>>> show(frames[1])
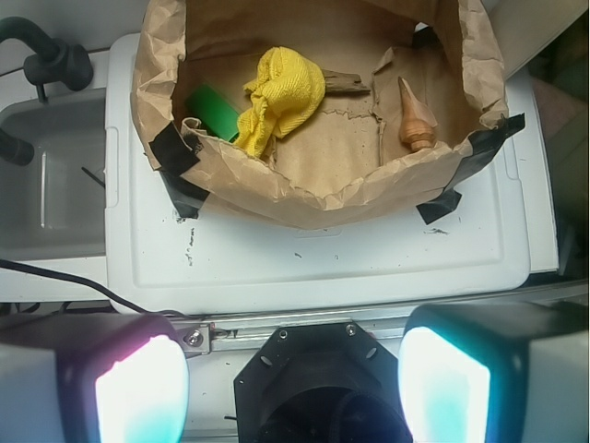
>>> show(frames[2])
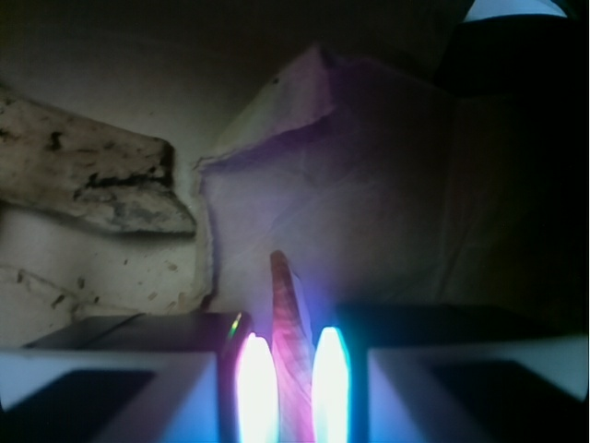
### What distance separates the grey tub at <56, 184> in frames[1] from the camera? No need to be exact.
341 millimeters.

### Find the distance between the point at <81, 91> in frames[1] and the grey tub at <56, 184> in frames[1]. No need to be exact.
110 millimeters.

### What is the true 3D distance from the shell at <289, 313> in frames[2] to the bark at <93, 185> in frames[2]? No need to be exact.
45 millimeters.

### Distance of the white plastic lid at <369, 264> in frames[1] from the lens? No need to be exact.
290 millimeters.

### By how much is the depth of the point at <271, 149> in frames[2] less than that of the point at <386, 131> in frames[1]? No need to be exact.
231 millimeters.

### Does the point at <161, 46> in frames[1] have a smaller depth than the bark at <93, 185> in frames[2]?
No.

